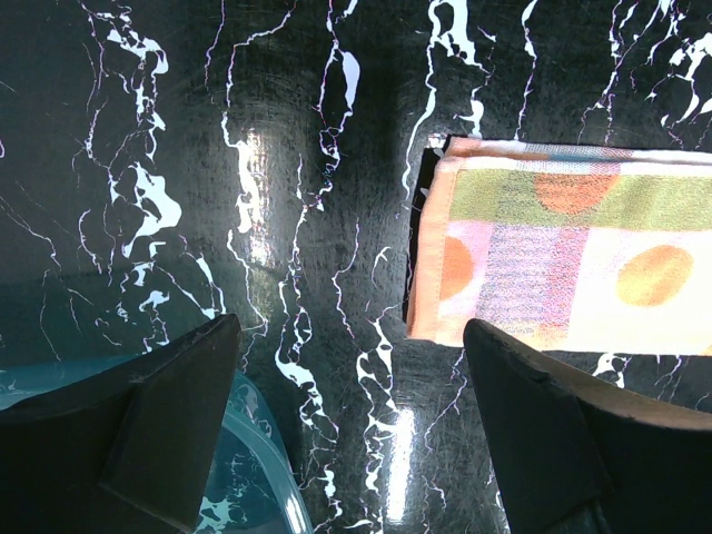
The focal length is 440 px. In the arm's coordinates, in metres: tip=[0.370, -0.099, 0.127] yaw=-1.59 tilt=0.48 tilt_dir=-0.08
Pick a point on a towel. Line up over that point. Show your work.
Towel: at (574, 247)
Spot straight below the gripper: (348, 230)
Gap right in the image ≈ 0.133 m
Gap up in the image ≈ -0.007 m
Image right, in the arm's axes = (cos(yaw), sin(yaw)) = (cos(-1.59), sin(-1.59)) = (-0.019, -1.000)
Image up, in the arm's axes = (-sin(yaw), cos(yaw)) = (1.000, -0.019)
Move = gap right × image right + gap up × image up = 0.133 × (-0.019, -1.000) + (-0.007) × (1.000, -0.019) = (-0.010, -0.133) m
New position = tip + move = (0.370, -0.099) + (-0.010, -0.133) = (0.360, -0.232) m
Distance to move = √((-0.010)² + (-0.133)²) = 0.133 m
Lined up before the move (within 0.02 m)? 0.133 ≥ 0.02, so no
